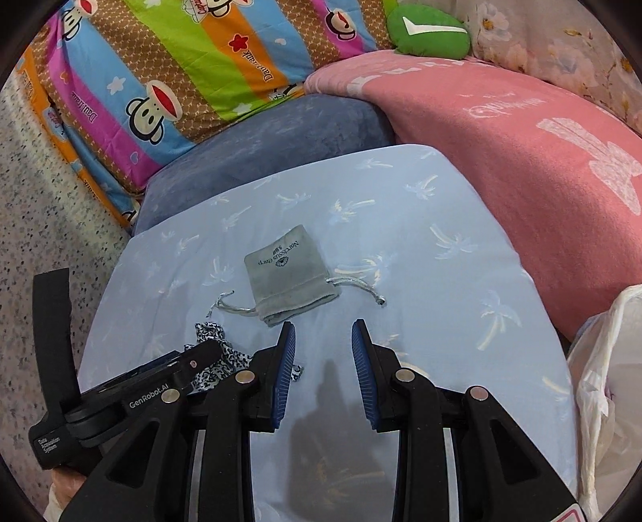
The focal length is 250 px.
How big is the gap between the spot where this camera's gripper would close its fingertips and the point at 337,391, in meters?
0.065

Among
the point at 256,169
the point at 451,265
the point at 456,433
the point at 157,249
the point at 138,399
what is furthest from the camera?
the point at 256,169

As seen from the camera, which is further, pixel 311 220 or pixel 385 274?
pixel 311 220

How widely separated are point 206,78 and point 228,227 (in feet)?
2.134

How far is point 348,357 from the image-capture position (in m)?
0.180

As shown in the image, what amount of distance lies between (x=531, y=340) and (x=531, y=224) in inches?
9.10

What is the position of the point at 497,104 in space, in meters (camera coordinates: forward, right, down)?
(0.285, 0.312, -0.297)

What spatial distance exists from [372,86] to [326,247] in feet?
1.660

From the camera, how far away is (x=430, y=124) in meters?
0.380

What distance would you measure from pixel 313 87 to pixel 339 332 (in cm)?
88.2

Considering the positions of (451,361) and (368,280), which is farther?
(368,280)

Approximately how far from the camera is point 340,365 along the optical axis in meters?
0.178

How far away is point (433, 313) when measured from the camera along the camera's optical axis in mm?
180

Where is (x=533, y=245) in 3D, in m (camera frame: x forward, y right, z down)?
(0.277, 0.321, -0.037)

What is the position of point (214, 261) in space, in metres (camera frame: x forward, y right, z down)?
(0.293, -0.137, -0.011)

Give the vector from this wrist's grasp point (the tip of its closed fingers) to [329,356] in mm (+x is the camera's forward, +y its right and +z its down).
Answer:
(56, 4, 30)

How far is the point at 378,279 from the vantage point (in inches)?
8.41

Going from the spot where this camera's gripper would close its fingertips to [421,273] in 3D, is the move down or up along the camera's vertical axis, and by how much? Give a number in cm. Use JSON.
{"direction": "up", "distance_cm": 3.4}

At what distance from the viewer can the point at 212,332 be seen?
21.6 cm

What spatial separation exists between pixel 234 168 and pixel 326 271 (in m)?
0.419

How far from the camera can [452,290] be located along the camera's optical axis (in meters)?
0.186

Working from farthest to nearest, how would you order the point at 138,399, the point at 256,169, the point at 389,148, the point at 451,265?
1. the point at 256,169
2. the point at 389,148
3. the point at 451,265
4. the point at 138,399

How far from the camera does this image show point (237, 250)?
29.1cm

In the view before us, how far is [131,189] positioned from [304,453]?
977 mm

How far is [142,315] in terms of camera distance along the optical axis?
0.282m

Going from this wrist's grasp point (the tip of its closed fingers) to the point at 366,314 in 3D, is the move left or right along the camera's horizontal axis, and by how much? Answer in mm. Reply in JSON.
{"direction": "right", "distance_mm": 34}
